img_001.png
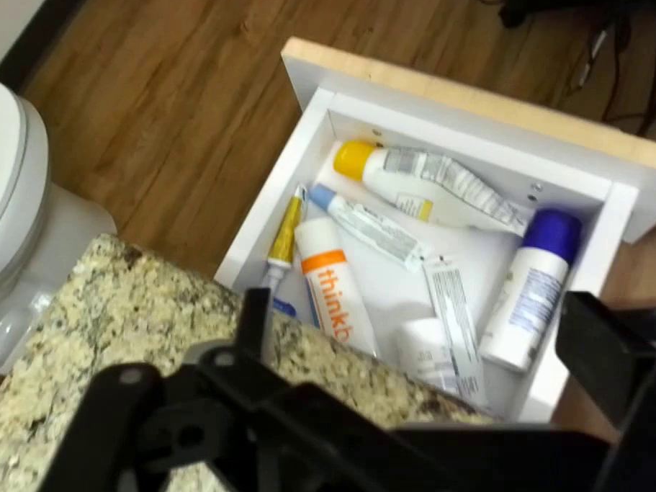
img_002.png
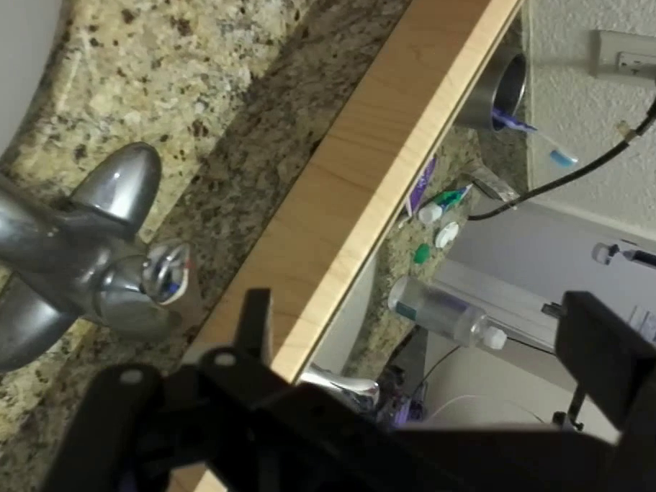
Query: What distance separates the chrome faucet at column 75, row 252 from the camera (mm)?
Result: 243mm
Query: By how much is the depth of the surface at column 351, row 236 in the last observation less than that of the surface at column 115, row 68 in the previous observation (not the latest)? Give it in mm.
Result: 1101mm
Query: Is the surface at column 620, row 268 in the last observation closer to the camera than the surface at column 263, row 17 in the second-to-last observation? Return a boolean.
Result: False
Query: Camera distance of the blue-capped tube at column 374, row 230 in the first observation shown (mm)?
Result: 463mm
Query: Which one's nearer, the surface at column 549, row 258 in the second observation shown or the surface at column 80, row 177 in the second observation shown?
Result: The surface at column 80, row 177 in the second observation shown
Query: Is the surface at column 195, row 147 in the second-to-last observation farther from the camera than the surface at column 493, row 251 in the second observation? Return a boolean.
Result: False
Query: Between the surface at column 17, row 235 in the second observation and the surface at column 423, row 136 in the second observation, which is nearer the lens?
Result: The surface at column 17, row 235 in the second observation
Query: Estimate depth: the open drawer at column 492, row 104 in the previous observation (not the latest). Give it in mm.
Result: 424mm
